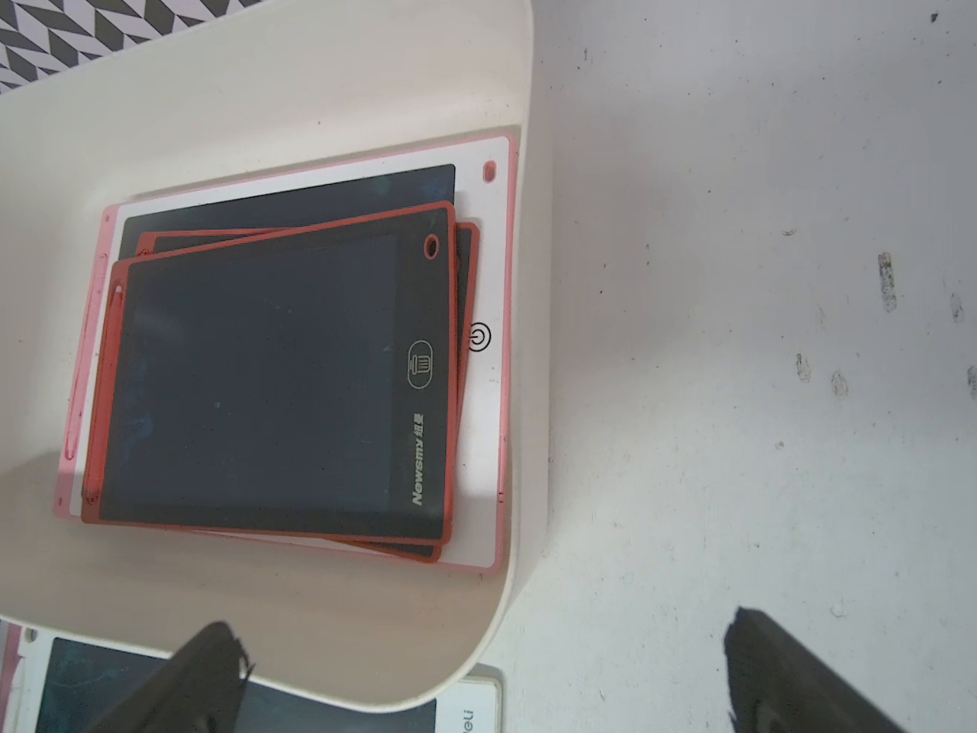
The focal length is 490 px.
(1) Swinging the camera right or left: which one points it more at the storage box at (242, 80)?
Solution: Left
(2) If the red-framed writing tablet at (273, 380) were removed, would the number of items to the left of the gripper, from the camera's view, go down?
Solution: Yes
